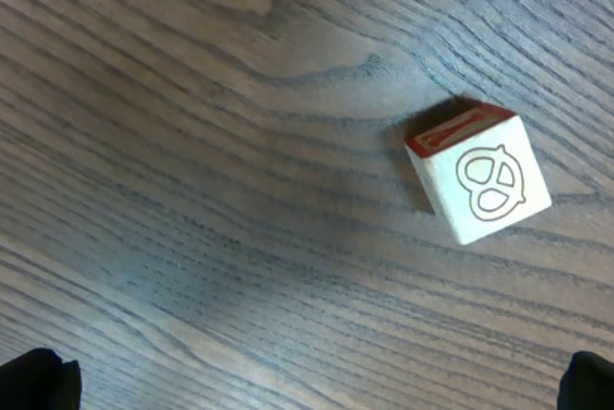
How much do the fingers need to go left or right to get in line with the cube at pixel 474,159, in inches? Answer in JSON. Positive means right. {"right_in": 2.0}
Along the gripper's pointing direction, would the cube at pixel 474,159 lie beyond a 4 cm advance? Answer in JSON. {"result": true}
